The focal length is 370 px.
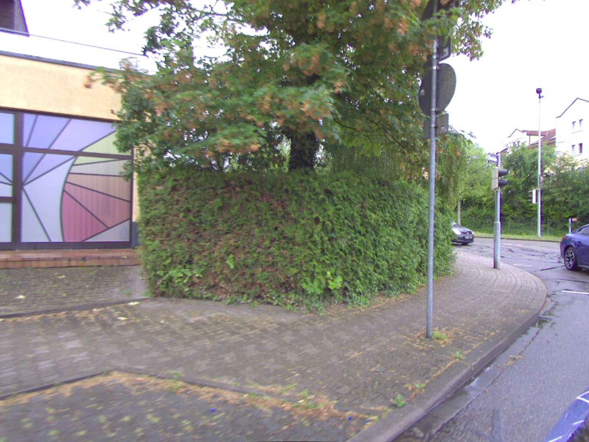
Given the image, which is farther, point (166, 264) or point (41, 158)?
point (41, 158)

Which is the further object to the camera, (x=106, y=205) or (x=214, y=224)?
(x=106, y=205)

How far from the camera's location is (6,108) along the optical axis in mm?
7652

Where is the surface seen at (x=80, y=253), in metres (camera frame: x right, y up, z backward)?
(-4.52, -0.65, -7.74)

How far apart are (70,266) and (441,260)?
25.9 feet

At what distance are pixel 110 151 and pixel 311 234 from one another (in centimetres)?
587

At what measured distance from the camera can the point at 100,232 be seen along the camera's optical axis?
27.6 feet

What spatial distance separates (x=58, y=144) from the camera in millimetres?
8089

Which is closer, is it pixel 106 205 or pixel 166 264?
pixel 166 264

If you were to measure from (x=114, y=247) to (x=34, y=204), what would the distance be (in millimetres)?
1828

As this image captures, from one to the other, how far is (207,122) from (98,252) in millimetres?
4980

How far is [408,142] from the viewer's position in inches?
236

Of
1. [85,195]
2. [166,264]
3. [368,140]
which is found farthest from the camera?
[85,195]

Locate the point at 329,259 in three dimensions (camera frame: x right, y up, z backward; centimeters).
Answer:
(49, -51, -505)

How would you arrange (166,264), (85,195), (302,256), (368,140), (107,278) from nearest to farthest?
(302,256), (166,264), (107,278), (368,140), (85,195)

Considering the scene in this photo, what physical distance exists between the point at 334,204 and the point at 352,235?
1.98 ft

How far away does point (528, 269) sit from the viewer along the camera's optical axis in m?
9.98

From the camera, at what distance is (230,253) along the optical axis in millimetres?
5222

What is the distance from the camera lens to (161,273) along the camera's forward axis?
5.42 m

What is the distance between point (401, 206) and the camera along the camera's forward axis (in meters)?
6.39

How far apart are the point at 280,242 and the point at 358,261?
138cm

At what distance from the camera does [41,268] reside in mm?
6725

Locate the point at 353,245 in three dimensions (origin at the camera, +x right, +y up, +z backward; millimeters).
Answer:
(880, -356, -5438)
